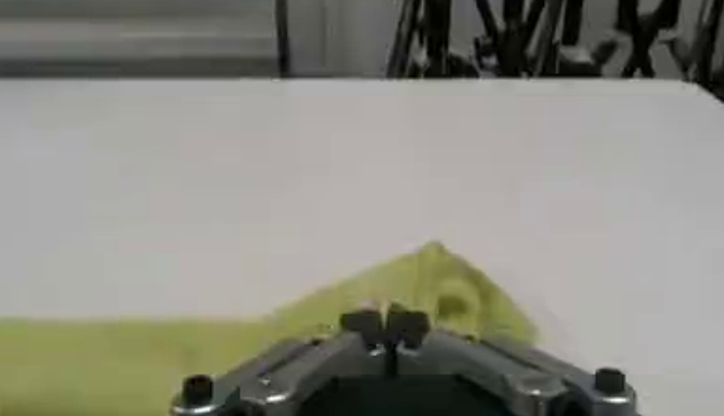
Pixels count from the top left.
1. need distance the point at (203, 176) to the point at (492, 6)
Answer in inches. A rough figure will do.
44
2. Give the depth of the point at (99, 25) relative to the camera. Answer in inches. A rough figure will do.
45
3. what is distance of the point at (327, 21) to the camera
Answer in inches. A rough figure will do.
61
